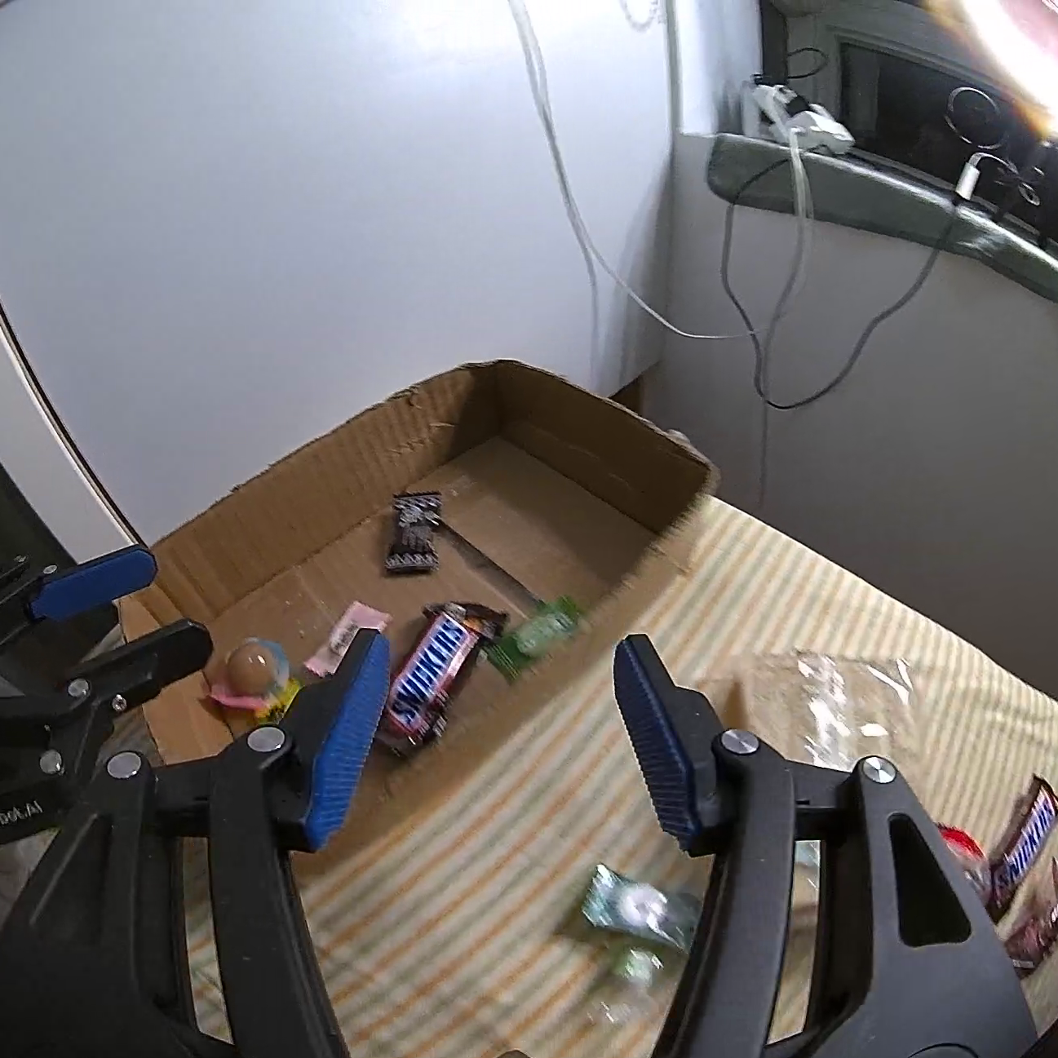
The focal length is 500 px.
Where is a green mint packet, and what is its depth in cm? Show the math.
Location: (555, 620)
Endpoints: (496, 668), (576, 604)
Size in pixels = √((576 − 496)² + (668 − 604)²) = 102 px
Real size ≈ 4.8 cm
Distance = focal length × real size ÷ size in pixels = 500 × 4.8 ÷ 102 = 23.5 cm
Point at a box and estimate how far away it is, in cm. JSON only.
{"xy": [564, 491], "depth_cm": 29.9}
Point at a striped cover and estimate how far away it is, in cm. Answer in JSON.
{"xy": [451, 936], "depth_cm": 14.2}
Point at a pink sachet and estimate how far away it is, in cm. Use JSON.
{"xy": [320, 657], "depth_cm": 22.4}
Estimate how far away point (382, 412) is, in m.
0.281
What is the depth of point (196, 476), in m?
0.279
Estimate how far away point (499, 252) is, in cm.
36.8
